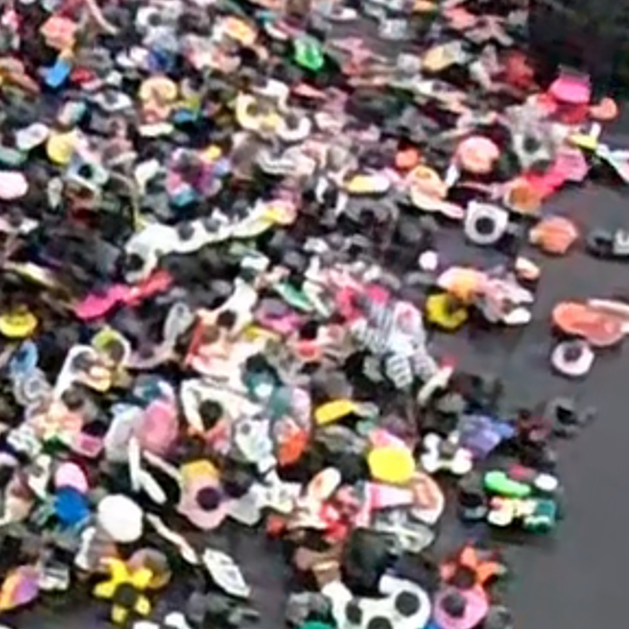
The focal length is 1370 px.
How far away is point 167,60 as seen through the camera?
0.942 m

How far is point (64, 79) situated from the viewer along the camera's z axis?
2.967 ft

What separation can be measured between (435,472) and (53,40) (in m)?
0.444

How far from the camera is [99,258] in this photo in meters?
0.775

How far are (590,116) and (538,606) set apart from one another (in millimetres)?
411

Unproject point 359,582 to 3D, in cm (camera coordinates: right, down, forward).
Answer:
(2.0, 12.0, 63.5)

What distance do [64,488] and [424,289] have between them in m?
0.246

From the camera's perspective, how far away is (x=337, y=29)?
100.4cm

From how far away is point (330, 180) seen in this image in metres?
0.855

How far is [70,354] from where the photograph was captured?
2.369ft

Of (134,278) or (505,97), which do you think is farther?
(505,97)

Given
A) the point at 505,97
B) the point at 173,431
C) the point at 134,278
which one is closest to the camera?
the point at 173,431

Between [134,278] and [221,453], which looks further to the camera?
[134,278]

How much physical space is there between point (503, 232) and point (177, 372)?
0.238 m

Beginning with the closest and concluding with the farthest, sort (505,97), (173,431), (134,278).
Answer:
1. (173,431)
2. (134,278)
3. (505,97)

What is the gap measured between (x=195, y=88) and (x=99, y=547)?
0.381 metres

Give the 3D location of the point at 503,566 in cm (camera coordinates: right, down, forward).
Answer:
(8.6, 11.5, 65.4)

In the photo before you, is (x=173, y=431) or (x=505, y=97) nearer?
(x=173, y=431)

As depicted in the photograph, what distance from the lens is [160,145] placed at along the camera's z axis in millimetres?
860

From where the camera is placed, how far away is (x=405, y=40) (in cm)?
100.6

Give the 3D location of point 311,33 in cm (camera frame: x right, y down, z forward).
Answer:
(-0.2, -20.6, 99.7)

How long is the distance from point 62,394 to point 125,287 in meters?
0.088

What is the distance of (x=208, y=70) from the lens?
3.033 ft
